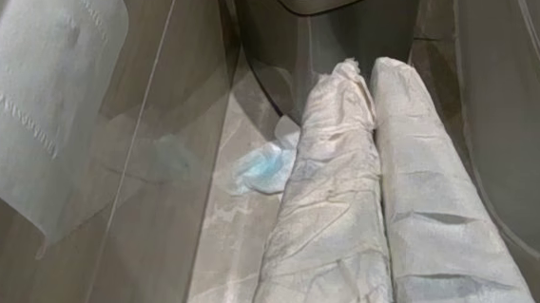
### Determine whether pixel (94, 74) is located at a distance greater than 10 cm from the camera.
yes

### Is pixel (375, 10) or pixel (236, 263) the nearer one? Reply in plain English.
In the comparison between pixel (375, 10) and pixel (236, 263), the closer to the camera is pixel (375, 10).

### Which of pixel (537, 62) and pixel (230, 13) is the camera farther from? Reply in plain English.
From the camera's viewpoint, the farther of pixel (537, 62) and pixel (230, 13) is pixel (230, 13).

### Compute the depth of pixel (375, 40) in camera coordinates. Give it in cm. Reply in plain English.
Pixel (375, 40) is at a depth of 67.9 cm.

### What distance separates pixel (50, 4) from the camera, in cm? Reply in plain English.
From where the picture was taken, pixel (50, 4) is about 21.9 cm away.

